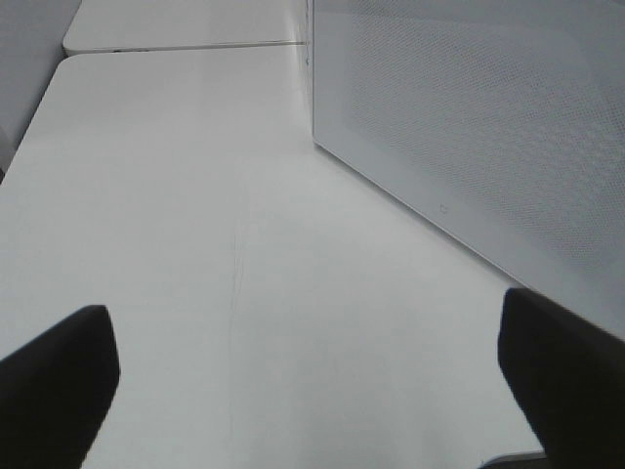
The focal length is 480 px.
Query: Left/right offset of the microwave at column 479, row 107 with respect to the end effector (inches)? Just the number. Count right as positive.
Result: 5.0
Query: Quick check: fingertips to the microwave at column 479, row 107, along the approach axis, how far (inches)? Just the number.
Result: 10.0
